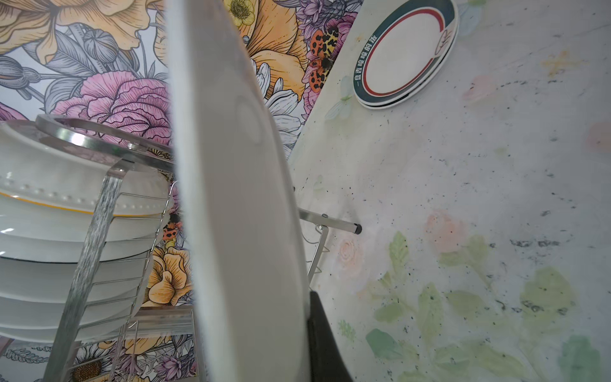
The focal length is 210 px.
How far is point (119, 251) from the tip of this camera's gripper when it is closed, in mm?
235

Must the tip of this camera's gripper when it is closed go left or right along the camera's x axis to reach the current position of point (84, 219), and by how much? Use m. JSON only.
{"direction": "left", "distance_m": 0.195}

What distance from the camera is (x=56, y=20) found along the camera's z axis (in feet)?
1.201

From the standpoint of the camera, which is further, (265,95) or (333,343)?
(265,95)

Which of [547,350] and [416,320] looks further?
[416,320]

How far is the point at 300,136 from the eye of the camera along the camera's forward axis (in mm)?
602

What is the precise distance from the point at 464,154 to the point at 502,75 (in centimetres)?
9.6

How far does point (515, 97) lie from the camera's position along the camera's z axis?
245 millimetres

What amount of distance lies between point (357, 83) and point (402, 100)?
119 mm

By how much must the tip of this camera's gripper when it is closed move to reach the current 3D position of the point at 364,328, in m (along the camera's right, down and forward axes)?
(0.098, 0.145, 0.218)

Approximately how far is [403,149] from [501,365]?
252 mm

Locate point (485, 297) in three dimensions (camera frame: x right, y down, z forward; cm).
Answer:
(19.3, 10.9, 22.1)

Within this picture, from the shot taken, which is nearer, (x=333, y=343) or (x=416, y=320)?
(x=333, y=343)

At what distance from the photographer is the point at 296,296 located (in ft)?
0.258

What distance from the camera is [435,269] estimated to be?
0.262m

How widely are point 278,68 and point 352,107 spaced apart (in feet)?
0.716

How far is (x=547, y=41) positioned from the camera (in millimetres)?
235

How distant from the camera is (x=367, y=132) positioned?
1.340ft

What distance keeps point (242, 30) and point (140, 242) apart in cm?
44.8

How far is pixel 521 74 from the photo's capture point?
245 millimetres

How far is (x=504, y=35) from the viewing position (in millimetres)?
269

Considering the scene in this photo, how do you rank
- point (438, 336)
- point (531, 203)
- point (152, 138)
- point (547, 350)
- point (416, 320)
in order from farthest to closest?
point (152, 138) > point (416, 320) > point (438, 336) > point (531, 203) > point (547, 350)

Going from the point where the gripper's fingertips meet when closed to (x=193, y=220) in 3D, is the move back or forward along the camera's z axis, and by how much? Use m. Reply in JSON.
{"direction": "back", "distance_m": 0.042}

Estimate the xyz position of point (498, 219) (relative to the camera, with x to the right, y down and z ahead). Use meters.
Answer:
(0.213, 0.035, 0.229)

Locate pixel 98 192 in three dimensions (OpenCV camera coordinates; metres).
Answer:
(-0.191, 0.008, 0.205)

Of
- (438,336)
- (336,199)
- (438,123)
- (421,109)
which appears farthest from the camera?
(336,199)

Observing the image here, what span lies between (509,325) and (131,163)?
406 mm
